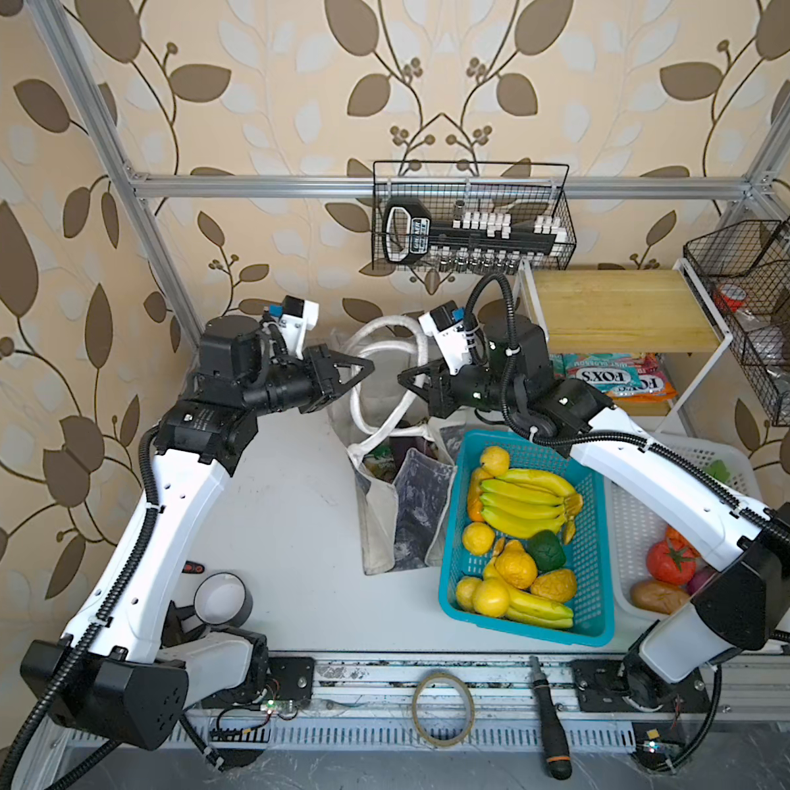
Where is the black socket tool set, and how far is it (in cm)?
(478, 242), 84.9 cm
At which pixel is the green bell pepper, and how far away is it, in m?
(546, 546), 0.833 m
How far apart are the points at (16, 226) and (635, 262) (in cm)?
115.0
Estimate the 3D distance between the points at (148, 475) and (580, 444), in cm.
43.5
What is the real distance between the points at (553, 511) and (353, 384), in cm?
49.2
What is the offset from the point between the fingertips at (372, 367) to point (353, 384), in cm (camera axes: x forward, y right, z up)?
-3.3, -2.3, -2.3
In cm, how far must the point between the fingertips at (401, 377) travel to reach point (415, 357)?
5.2
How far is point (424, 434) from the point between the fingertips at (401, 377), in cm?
9.6
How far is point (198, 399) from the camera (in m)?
0.534
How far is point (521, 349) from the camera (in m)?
0.542
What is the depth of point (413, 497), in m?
0.801
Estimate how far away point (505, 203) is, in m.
0.942
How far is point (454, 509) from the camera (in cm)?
82.2
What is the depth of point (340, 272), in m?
1.108
